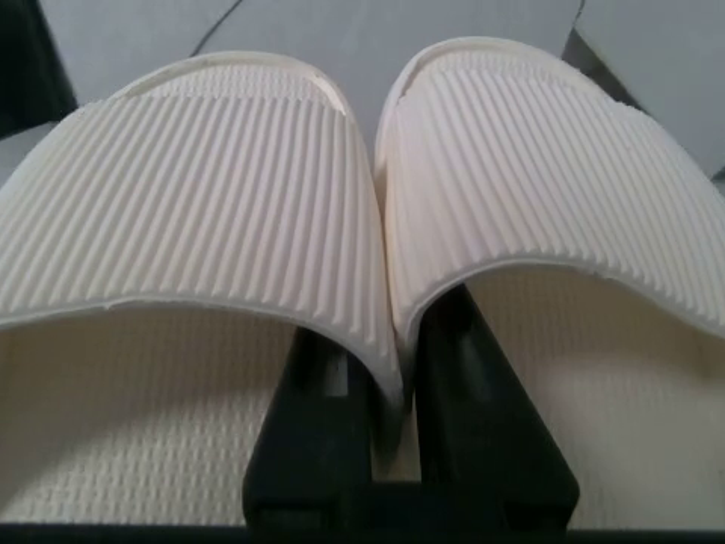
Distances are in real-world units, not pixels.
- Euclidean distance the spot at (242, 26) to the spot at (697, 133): 31.2 in
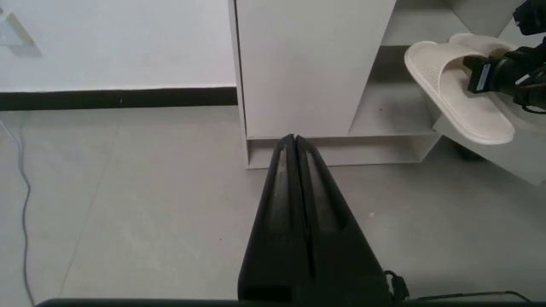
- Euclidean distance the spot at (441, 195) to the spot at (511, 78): 21.4 in
